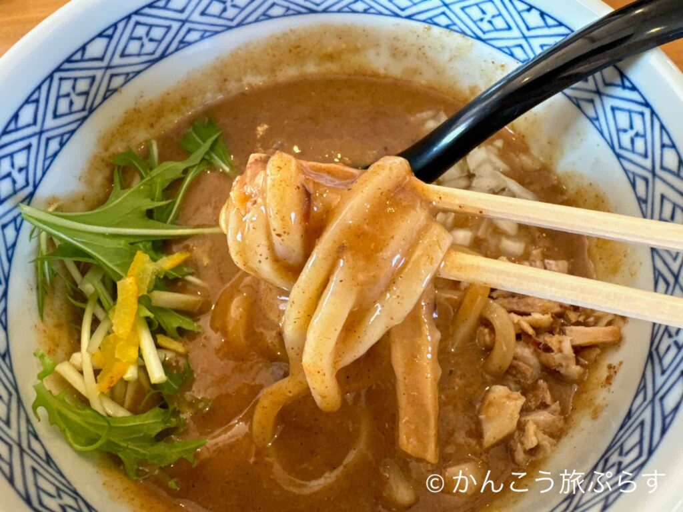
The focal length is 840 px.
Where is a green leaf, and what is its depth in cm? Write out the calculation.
Location: (115, 429)
Opposite edges: (34, 401), (193, 458)
Apparent span = sqrt((193 - 34)**2 + (458 - 401)**2) = 169 px
True span ~ 4.4 cm
Distance from the camera = focal length * true span / apparent span = 840 * 4.4 / 169 = 21.9 cm
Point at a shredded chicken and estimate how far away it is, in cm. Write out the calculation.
Location: (530, 305)
Opposite edges: (495, 301), (563, 309)
Apparent span = sqrt((563 - 495)**2 + (309 - 301)**2) = 68 px
True span ~ 2.0 cm
Distance from the camera = focal length * true span / apparent span = 840 * 2.0 / 68 = 24.7 cm
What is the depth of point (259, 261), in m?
0.199
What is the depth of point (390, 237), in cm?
19.2
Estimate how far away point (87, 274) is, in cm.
23.9
